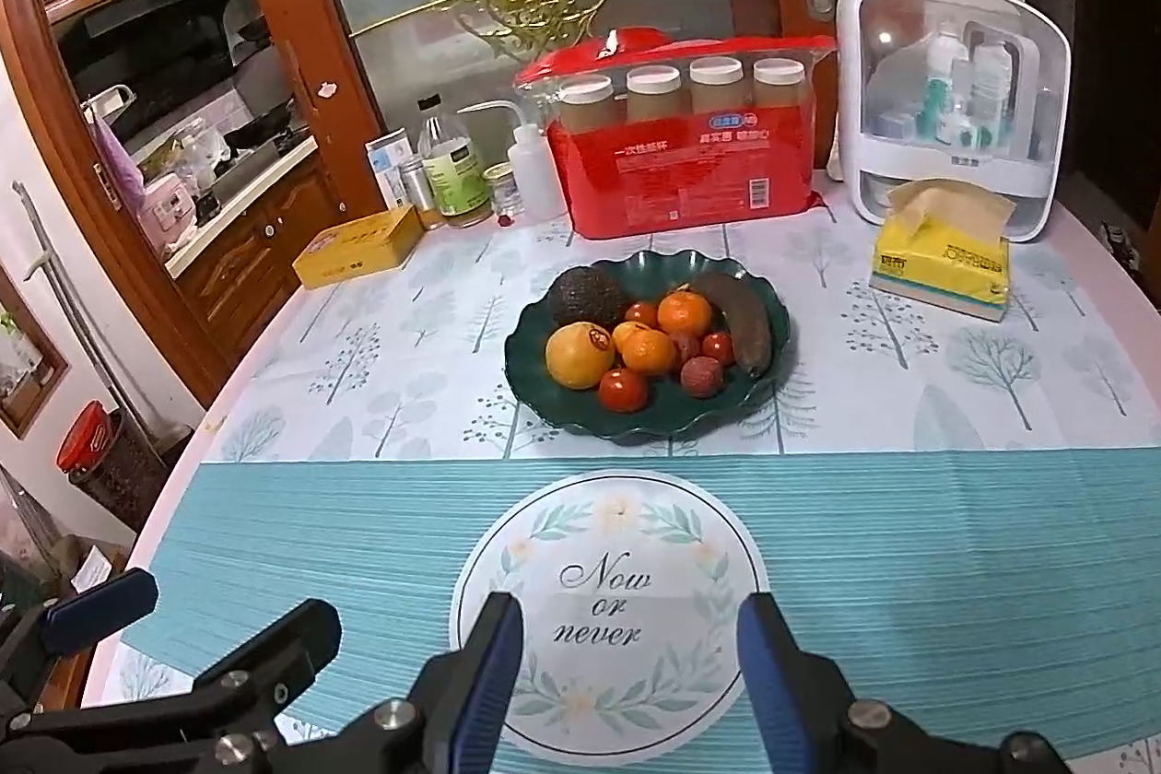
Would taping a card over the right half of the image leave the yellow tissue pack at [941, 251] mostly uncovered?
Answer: no
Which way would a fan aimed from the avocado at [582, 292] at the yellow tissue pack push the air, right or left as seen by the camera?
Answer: right
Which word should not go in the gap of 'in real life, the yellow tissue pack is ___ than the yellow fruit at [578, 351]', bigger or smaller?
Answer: smaller
